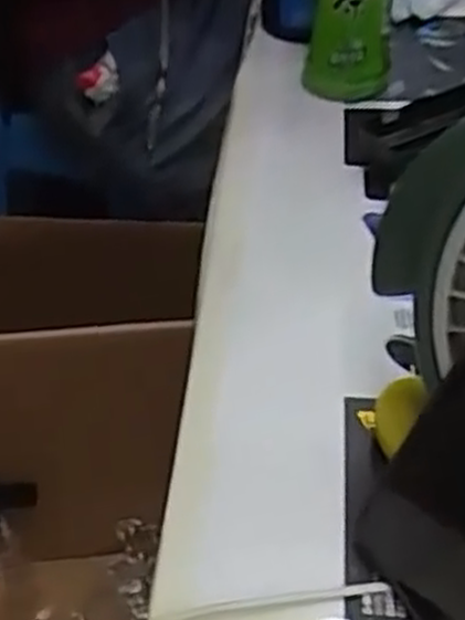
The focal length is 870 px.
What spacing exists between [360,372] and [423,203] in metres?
0.211

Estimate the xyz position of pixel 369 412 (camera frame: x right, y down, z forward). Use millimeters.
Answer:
(69, 53, 442)

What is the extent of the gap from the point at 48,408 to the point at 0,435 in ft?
0.175

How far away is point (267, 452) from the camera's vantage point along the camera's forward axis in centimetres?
51.4

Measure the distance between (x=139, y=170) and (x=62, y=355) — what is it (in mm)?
453

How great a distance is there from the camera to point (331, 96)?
0.666m

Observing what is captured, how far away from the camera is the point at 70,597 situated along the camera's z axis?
781 mm

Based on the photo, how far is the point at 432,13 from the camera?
0.752 meters

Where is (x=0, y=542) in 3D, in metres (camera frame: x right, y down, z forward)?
(-0.210, 0.210, 0.756)

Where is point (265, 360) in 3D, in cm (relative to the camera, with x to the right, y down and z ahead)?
(2.0, 3.3, 54.0)

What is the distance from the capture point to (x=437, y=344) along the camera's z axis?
1.160 feet

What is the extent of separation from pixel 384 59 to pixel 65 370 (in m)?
0.337

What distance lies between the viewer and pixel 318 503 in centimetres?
50.6

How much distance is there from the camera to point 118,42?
3.457 feet

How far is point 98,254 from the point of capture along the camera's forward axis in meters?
1.203

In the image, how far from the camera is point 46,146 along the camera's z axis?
1.217 m
